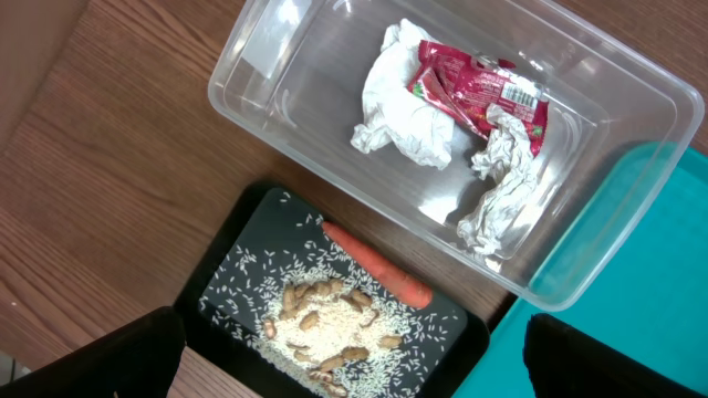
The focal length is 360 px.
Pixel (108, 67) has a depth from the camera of 38 cm.
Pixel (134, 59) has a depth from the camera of 37 cm.
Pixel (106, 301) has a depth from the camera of 39 cm.
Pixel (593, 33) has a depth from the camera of 25 cm.
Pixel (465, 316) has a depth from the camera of 37 cm.
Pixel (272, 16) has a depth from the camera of 28 cm.
